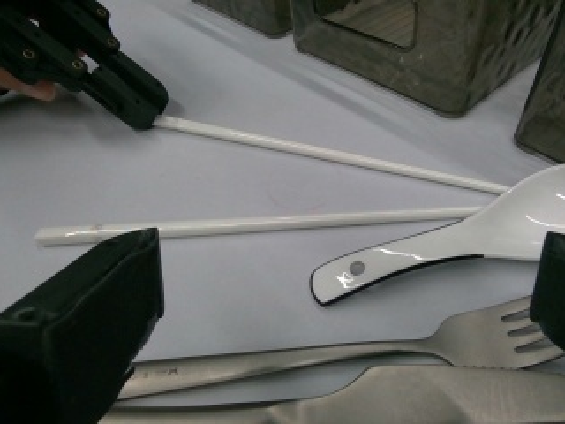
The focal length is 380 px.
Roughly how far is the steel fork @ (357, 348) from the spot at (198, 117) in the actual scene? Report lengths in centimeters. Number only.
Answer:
18.4
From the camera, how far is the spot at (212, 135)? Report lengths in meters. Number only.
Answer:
0.243
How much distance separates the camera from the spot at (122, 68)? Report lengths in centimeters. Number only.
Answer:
24.5
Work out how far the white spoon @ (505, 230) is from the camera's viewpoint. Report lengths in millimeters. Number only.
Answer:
160
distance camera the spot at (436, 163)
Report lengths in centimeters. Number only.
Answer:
19.6
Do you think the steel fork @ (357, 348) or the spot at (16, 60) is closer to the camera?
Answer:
steel fork @ (357, 348)
